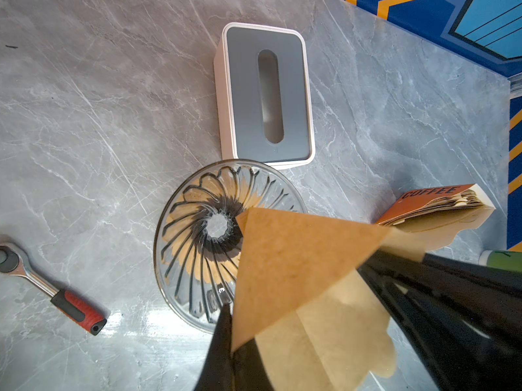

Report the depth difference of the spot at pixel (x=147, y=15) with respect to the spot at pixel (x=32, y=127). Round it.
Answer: 6 centimetres
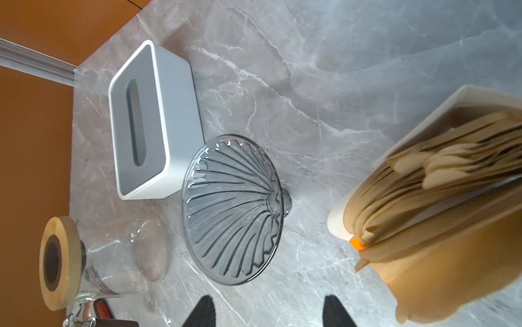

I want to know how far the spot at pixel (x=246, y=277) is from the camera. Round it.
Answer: 17 centimetres
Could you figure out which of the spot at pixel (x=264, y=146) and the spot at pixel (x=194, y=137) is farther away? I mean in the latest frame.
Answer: the spot at pixel (x=194, y=137)
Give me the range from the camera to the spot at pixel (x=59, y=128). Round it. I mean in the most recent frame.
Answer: 67 centimetres
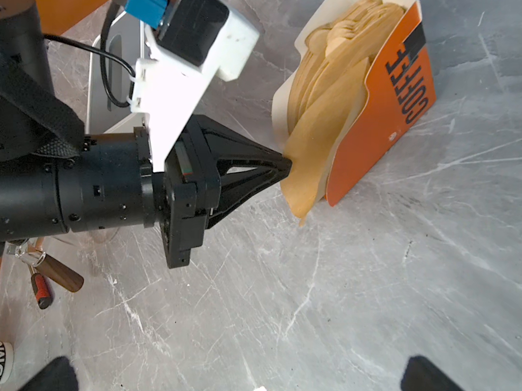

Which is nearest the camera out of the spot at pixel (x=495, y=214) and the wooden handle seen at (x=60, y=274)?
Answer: the spot at pixel (x=495, y=214)
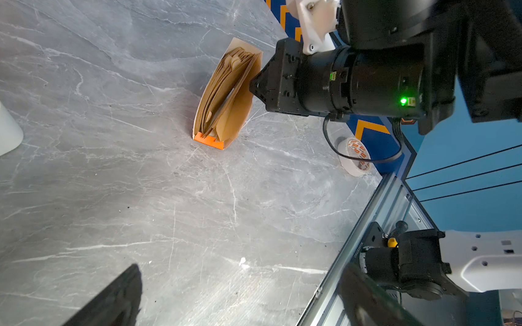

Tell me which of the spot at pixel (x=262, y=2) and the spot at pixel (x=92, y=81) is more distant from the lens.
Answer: the spot at pixel (x=262, y=2)
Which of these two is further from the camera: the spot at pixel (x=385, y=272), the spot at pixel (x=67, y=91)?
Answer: the spot at pixel (x=385, y=272)
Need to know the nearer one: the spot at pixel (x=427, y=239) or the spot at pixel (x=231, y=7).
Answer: the spot at pixel (x=427, y=239)
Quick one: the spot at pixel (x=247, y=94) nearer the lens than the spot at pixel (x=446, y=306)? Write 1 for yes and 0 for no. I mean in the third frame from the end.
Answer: 0
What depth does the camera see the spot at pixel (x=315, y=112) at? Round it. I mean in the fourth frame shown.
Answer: 24 centimetres
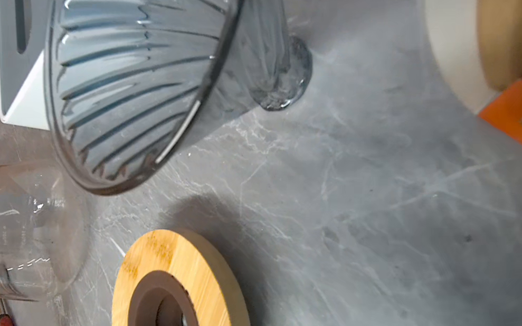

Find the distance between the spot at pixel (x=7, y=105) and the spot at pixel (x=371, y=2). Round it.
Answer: 26 centimetres
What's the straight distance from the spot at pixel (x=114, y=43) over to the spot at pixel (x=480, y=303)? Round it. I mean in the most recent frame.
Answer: 16 centimetres
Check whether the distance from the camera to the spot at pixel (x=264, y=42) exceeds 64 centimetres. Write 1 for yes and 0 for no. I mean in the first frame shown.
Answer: 0
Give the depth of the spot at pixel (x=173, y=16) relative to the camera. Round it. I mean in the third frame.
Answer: 14 centimetres
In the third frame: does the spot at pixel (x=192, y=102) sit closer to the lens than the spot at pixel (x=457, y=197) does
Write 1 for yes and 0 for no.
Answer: 1
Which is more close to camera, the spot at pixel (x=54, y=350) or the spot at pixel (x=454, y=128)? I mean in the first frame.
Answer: the spot at pixel (x=54, y=350)
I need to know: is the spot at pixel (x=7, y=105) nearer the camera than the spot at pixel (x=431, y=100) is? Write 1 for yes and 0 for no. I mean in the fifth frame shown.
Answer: 0
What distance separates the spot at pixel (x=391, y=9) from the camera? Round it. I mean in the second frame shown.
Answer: 21 centimetres
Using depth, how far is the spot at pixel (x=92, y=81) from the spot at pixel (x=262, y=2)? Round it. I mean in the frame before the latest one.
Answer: 52 centimetres
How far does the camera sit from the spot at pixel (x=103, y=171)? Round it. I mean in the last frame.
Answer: 11 centimetres
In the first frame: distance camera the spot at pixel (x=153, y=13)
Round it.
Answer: 29 centimetres
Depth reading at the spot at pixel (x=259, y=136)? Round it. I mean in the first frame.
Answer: 29 centimetres
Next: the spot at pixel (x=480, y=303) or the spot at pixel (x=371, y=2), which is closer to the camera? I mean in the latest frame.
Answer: the spot at pixel (x=480, y=303)
